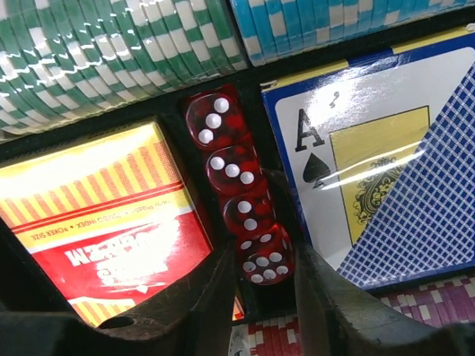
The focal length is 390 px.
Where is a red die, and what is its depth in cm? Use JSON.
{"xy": [215, 118], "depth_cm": 11.8}
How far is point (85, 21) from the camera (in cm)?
8.5
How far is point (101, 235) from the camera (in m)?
0.139
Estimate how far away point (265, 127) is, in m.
0.124
